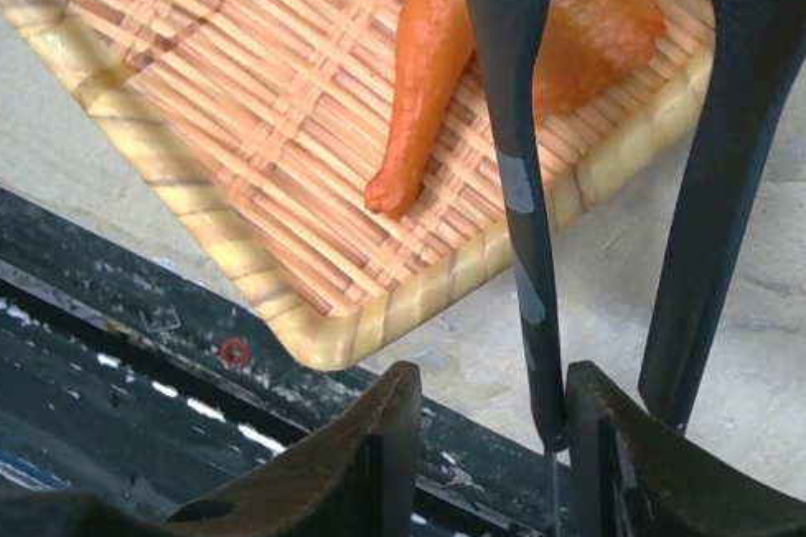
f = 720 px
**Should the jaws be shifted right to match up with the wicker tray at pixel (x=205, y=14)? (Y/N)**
N

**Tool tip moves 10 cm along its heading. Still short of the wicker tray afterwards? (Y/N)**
N

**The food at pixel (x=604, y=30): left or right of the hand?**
Right

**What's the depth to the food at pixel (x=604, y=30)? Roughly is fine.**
Around 14 cm

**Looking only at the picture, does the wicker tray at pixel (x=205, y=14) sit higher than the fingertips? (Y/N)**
Y

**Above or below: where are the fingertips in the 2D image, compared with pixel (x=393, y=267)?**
Below

